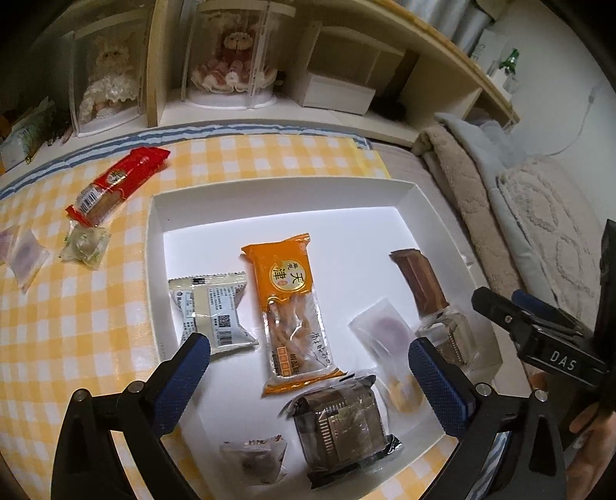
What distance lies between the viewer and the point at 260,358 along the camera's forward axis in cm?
15.6

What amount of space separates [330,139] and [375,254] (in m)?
0.17

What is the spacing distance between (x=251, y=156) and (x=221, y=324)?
0.595ft

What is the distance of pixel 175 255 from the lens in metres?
0.17

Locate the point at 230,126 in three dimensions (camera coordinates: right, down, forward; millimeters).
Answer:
(-100, -181, 273)

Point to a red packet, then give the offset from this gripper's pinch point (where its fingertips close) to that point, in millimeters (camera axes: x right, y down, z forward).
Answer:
[116, 183], offset (-178, -110, 36)

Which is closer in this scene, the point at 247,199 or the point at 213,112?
the point at 247,199

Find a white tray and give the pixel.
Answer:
[154,239]

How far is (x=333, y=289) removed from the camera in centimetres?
20.1

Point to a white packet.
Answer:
[212, 310]

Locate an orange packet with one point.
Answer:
(295, 308)

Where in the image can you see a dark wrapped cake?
(341,423)

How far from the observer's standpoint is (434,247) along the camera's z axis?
247mm

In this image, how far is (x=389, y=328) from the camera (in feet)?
0.64

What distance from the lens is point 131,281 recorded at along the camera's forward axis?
0.15 meters

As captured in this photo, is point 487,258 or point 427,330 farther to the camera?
point 487,258

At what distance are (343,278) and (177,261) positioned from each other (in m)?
0.14

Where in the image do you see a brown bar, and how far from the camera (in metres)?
(418,283), 0.225 metres

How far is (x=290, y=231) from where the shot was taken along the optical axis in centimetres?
21.5

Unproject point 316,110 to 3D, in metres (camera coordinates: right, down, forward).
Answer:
(0.021, -0.273, 0.370)

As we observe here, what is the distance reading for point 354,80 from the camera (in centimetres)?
38.5

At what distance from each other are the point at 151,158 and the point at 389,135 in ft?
1.35

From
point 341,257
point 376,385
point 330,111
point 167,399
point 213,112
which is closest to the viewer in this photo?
point 167,399
